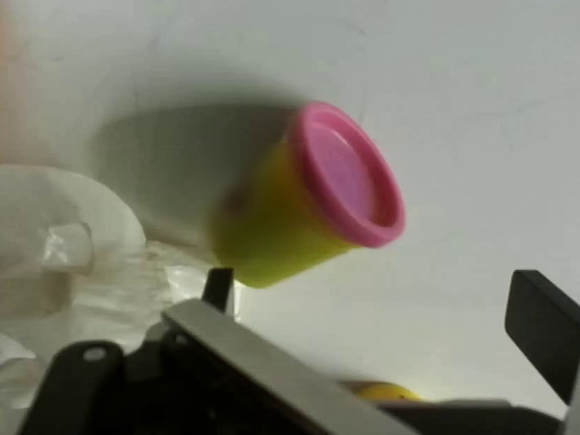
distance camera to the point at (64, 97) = 218 mm
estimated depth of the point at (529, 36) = 175 mm
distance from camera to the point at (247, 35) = 195 mm
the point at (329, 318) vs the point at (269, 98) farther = the point at (329, 318)
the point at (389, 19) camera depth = 182 mm
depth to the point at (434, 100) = 191 mm
